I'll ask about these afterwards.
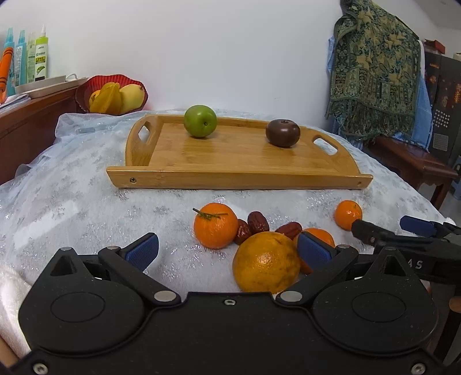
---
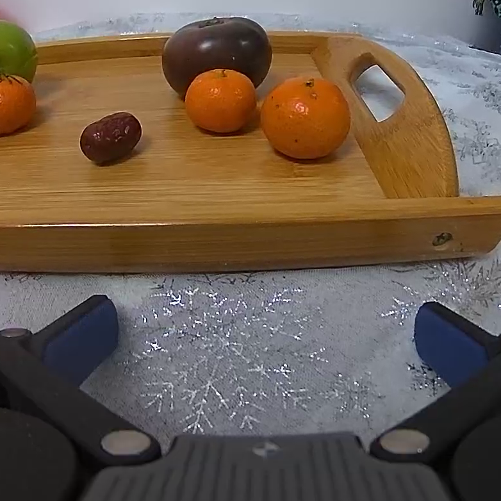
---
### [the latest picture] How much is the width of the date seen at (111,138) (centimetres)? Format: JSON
{"answer_cm": 3.2}

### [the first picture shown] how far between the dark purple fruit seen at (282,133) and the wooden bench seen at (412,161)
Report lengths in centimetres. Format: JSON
{"answer_cm": 56.2}

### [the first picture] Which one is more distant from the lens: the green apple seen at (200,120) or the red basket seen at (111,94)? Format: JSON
{"answer": "red basket"}

